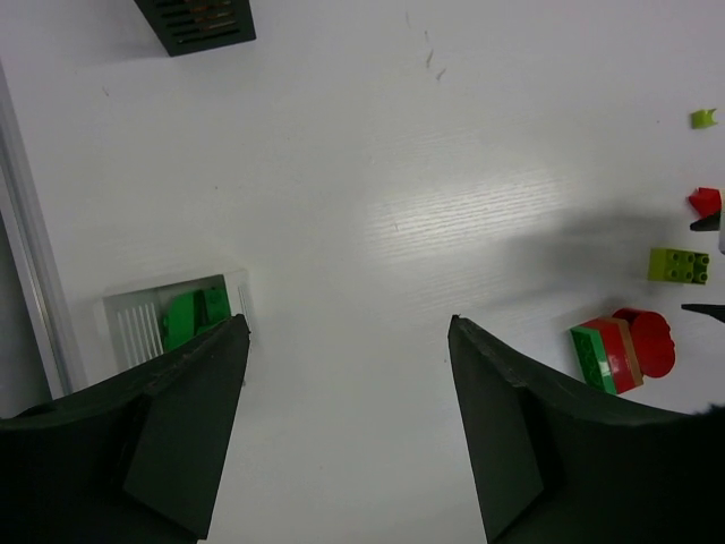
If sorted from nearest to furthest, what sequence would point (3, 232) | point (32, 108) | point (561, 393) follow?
point (561, 393) < point (32, 108) < point (3, 232)

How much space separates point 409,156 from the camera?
40.0 centimetres

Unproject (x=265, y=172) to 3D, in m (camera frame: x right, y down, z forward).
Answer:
(-0.087, -0.086, 0.382)

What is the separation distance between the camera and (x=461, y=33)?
1.325ft

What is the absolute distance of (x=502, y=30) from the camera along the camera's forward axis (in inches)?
16.11

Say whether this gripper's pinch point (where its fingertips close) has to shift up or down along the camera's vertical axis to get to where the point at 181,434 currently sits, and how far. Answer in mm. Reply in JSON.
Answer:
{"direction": "down", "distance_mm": 18}

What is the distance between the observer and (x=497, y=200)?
0.413 meters

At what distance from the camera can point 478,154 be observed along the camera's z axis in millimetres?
409

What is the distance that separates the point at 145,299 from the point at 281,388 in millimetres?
134

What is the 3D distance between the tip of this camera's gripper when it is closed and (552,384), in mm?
76

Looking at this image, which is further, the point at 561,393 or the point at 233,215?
the point at 233,215

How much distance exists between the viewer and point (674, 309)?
1.450ft

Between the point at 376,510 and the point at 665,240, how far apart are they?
15.09 inches

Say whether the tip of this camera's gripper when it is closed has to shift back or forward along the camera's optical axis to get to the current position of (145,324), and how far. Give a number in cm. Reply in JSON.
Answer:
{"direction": "forward", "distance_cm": 18.0}

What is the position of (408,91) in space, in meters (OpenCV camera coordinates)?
(0.037, -0.163, 0.398)

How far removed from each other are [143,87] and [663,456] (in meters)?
0.423

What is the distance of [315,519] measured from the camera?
396mm

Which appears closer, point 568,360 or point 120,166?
point 120,166

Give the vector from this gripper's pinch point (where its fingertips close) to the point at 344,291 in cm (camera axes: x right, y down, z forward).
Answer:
(-1.3, -0.1, 24.6)

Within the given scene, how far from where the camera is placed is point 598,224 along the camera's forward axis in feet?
1.404

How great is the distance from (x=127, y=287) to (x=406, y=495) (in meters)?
0.308

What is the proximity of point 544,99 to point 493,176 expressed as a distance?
9.0 cm

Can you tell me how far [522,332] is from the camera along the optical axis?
0.420 m

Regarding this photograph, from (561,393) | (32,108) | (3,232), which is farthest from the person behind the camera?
(3,232)

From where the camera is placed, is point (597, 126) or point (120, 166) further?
point (597, 126)

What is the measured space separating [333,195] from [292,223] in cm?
4.4

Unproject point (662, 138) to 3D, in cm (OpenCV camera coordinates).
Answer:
(29.3, -13.2, 43.5)
